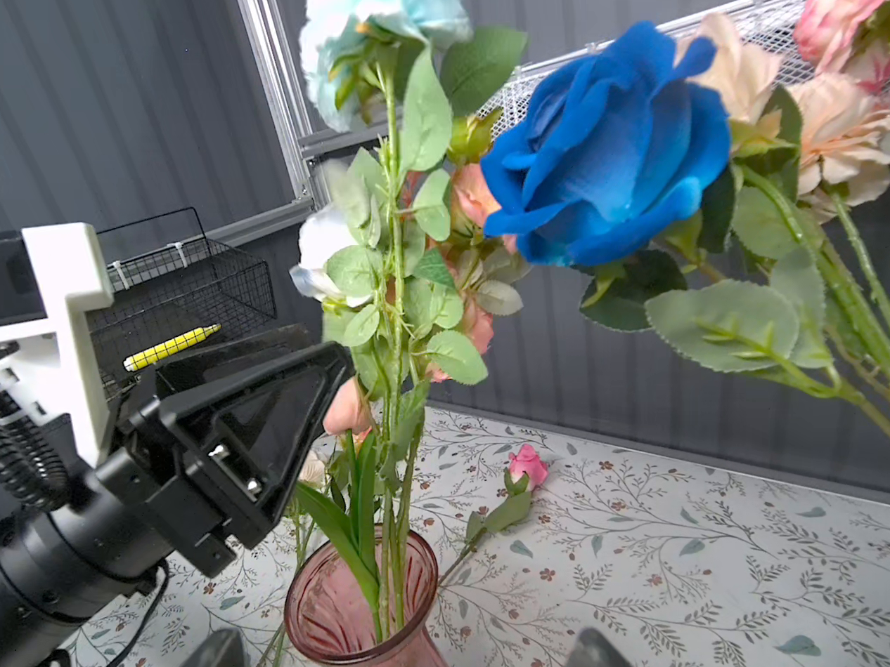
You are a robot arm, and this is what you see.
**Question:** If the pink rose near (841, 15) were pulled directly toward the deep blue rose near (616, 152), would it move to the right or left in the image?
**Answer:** Left.

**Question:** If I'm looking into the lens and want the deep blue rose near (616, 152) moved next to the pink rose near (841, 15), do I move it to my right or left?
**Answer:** Left.

